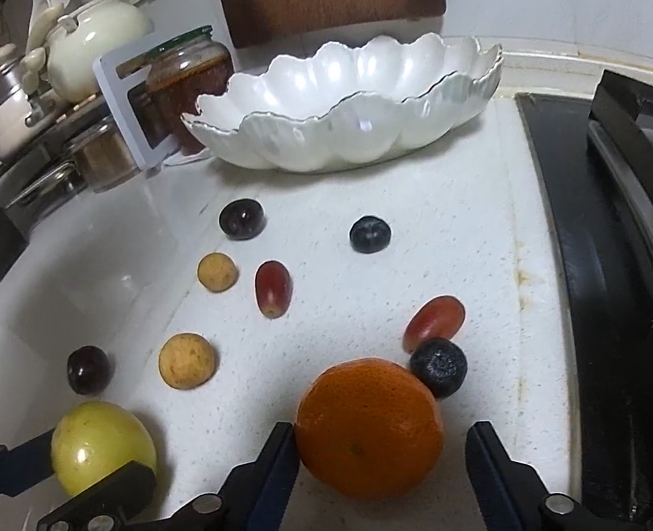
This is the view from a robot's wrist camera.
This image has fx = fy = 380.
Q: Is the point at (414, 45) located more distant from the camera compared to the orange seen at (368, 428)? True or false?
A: True
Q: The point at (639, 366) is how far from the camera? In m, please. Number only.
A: 0.109
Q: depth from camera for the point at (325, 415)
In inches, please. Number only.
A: 3.9
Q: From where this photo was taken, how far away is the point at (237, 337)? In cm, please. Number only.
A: 18.5
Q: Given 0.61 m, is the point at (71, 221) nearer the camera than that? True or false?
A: True
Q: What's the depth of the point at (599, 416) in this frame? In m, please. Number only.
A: 0.101
